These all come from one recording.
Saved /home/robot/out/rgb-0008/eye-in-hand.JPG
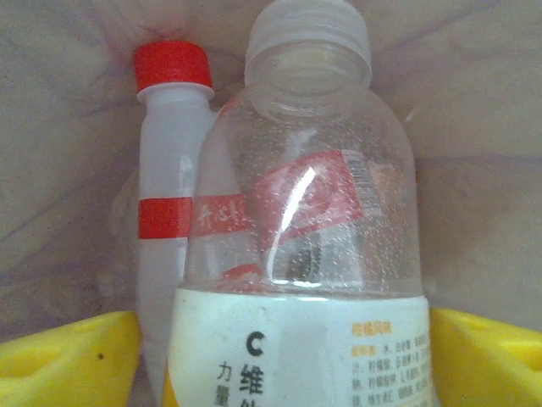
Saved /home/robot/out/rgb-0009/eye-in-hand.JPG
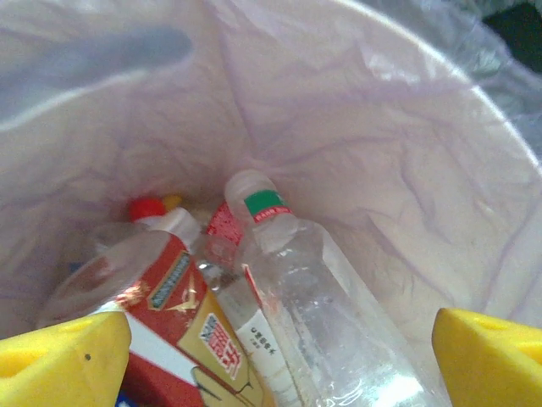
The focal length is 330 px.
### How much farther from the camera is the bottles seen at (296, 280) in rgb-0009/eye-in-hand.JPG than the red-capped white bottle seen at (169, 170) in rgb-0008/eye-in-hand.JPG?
8.2 cm

